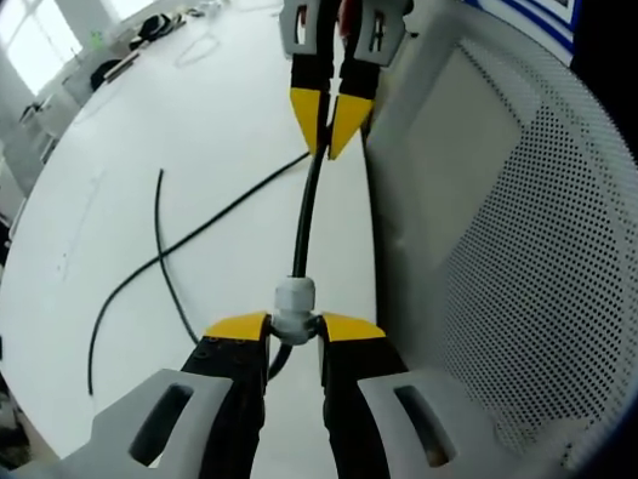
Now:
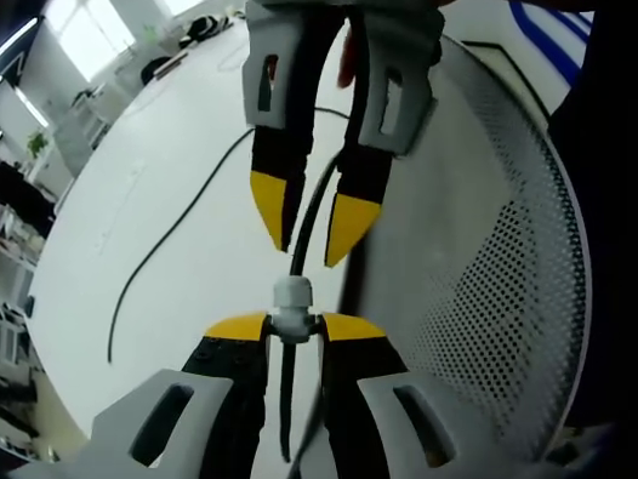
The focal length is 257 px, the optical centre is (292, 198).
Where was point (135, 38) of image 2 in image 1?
[82, 45]
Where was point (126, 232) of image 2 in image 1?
[91, 248]
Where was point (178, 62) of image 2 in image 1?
[130, 63]
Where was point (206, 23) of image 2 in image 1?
[158, 22]
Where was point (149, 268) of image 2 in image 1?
[126, 288]
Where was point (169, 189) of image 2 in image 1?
[136, 193]
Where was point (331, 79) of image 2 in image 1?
hidden
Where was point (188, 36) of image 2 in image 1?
[139, 37]
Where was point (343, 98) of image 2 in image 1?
hidden
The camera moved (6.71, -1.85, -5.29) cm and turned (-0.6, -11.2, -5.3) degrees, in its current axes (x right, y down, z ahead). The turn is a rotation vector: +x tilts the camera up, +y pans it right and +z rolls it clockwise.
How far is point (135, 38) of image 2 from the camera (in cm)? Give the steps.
Same point in image 1: (82, 45)
Lens distortion: too large to triangulate
Estimated depth ≈ 219.1 cm
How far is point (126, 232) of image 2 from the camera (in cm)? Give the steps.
Same point in image 1: (91, 248)
Lens distortion: too large to triangulate
Estimated depth ≈ 50.2 cm
